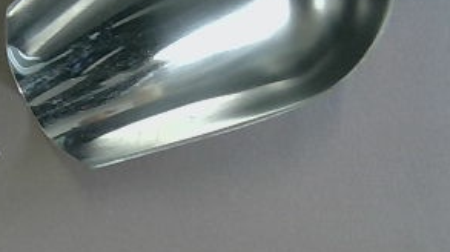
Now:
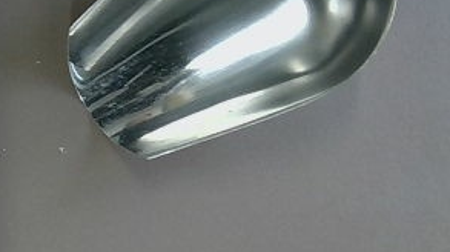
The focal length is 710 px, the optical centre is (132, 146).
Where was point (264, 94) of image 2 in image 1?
[235, 99]
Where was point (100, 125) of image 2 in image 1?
[41, 124]
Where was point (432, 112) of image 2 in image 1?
[424, 132]
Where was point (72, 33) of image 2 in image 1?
[12, 13]
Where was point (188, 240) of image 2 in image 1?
out of view
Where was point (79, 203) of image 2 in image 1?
[12, 214]
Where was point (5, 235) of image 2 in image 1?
out of view
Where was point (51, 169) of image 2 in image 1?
out of view
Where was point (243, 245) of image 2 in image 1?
out of view
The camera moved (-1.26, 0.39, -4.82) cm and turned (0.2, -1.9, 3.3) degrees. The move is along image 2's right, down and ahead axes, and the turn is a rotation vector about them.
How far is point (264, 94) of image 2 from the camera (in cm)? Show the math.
Match in image 1: (235, 99)
Lens distortion: small
With the camera's turn undone = (235, 99) rotated by (-0.2, 1.9, -3.3) degrees = (256, 95)
Shift in x = 256 − 264 = -8 px, too small to triangulate
Estimated depth ≈ 32.4 cm
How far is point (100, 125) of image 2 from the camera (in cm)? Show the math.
Match in image 1: (41, 124)
Lens distortion: small
With the camera's turn undone = (41, 124) rotated by (-0.2, 1.9, -3.3) degrees = (64, 131)
Shift in x = 64 − 100 = -36 px
Pixels from centre = 64 − 132 = -68 px
Depth = (focal length × move right − pixels from centre × move ahead) ÷ shift = (710 × (-1.26) − (-68) × (-4.82)) ÷ (-36) = (-894.6 − 327.76) ÷ (-36) = -1222.36 ÷ (-36) = 34.0 cm
